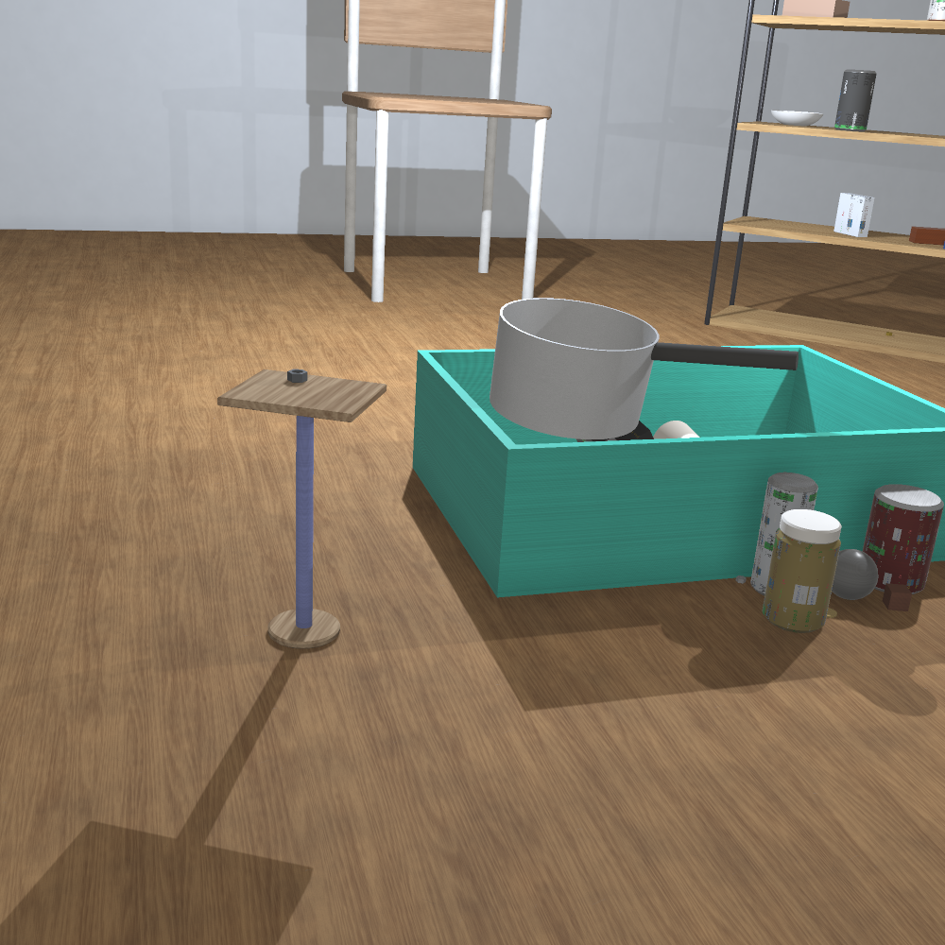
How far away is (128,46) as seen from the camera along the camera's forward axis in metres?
3.12

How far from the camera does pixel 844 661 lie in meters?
1.06

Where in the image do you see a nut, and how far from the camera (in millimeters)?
(297, 375), 986 millimeters

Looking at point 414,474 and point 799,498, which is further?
point 414,474

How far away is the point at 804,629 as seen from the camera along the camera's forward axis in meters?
1.11

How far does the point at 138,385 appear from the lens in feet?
5.89

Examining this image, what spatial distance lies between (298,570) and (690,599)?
435 mm

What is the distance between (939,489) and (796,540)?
297 mm

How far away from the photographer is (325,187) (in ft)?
11.21

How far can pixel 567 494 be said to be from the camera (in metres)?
1.13

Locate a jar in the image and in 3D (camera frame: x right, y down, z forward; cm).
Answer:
(802,571), at (33.6, 10.1, 108.4)

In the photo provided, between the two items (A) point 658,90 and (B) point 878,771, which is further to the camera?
(A) point 658,90

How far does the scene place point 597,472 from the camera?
3.700 feet

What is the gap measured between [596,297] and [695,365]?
1.23 metres

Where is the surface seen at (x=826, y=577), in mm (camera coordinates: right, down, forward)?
(362, 108, 1089)

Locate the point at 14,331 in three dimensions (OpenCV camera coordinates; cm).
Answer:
(-89.4, -27.6, 208.1)

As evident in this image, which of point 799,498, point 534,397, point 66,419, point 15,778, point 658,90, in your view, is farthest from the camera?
point 658,90

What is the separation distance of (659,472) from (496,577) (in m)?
0.21

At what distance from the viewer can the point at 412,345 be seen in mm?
2163
